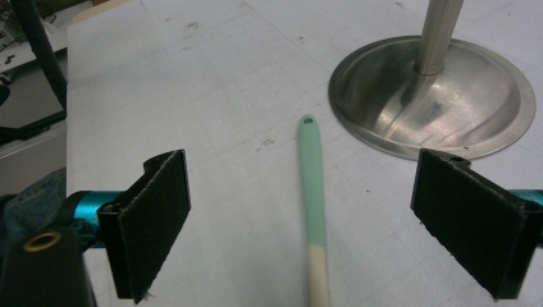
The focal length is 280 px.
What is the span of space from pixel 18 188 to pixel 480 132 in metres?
1.61

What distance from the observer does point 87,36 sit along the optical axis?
40.8 centimetres

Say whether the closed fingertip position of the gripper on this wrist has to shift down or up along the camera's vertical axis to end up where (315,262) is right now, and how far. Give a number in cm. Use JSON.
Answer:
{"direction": "down", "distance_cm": 5.6}

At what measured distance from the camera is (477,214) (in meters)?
0.07

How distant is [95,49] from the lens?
1.238 ft

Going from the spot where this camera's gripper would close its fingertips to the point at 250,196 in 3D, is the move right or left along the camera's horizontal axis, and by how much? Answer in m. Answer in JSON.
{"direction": "left", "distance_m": 0.023}

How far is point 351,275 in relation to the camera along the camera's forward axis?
0.499 feet

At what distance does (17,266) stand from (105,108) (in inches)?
11.06

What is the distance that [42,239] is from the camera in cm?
5.7

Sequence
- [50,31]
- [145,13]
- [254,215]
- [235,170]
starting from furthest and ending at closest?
[50,31]
[145,13]
[235,170]
[254,215]

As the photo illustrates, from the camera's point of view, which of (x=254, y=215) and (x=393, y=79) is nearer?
(x=254, y=215)

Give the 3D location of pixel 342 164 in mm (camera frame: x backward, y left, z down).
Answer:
(-197, -50, 8)

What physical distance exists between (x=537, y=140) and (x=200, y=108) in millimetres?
257

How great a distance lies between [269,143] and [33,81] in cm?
220.9

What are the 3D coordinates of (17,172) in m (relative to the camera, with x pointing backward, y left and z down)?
(-1.260, 1.159, 0.087)

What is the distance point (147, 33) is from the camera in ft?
1.24

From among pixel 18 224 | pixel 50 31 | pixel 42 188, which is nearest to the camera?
pixel 18 224

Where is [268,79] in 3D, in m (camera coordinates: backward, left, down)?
(-0.270, 0.003, -0.071)

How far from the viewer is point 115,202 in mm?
66

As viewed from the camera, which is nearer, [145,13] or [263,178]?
[263,178]

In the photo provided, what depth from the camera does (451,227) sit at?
8.1 centimetres

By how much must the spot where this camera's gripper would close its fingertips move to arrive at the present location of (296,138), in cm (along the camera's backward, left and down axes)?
(-10.7, -1.1, -1.8)

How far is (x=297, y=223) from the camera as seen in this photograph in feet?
0.58

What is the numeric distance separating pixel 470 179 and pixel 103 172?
0.25 meters

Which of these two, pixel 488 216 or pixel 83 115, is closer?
pixel 488 216

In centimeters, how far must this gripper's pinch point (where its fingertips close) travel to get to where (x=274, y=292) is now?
8.2

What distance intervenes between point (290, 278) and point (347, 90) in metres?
0.15
